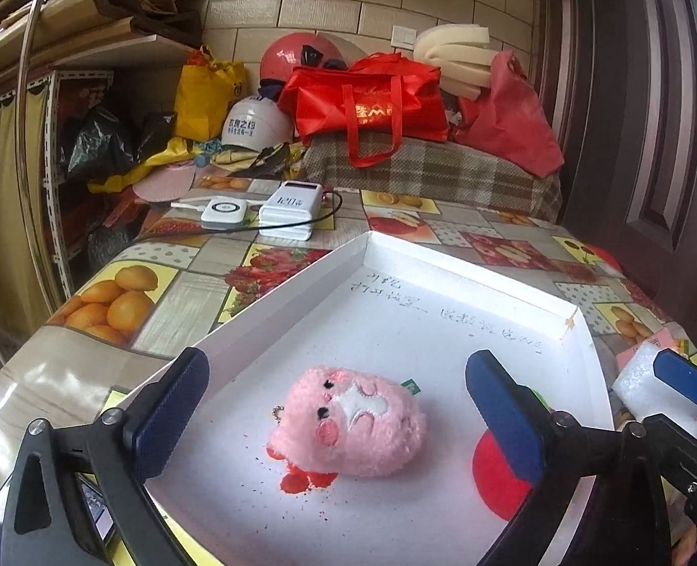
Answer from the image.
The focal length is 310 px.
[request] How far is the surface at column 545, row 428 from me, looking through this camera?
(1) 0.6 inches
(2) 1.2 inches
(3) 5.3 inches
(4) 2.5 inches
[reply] 4
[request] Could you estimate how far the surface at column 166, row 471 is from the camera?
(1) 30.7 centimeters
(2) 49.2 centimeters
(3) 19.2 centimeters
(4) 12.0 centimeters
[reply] 4
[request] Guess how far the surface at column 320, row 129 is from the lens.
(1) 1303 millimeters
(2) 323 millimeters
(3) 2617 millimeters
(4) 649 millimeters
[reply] 4
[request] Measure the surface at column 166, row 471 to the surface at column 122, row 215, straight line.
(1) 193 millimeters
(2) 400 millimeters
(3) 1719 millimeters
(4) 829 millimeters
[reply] 4
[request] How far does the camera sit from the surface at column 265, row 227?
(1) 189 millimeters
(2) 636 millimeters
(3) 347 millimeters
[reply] 3
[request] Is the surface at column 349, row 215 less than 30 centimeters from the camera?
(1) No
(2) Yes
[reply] 1
